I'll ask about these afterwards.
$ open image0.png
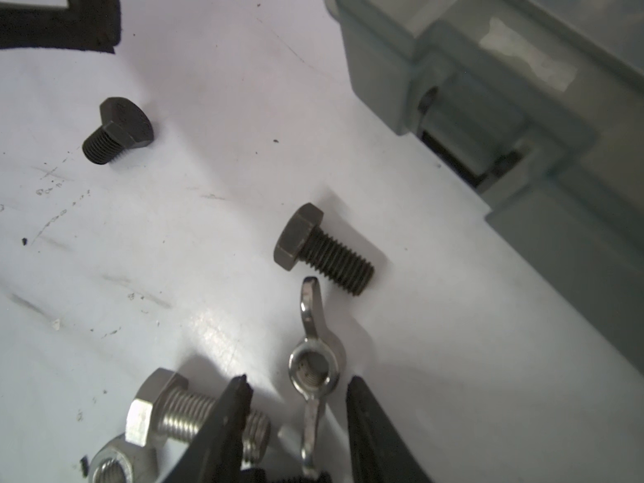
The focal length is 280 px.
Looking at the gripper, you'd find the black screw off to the left in this shot.
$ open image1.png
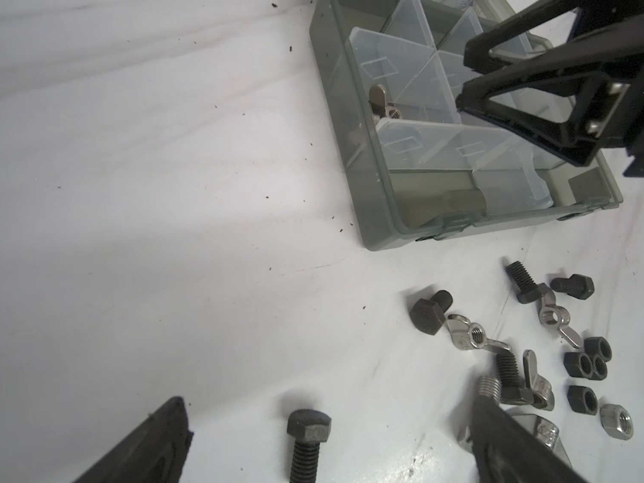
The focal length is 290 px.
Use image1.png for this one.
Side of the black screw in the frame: right.
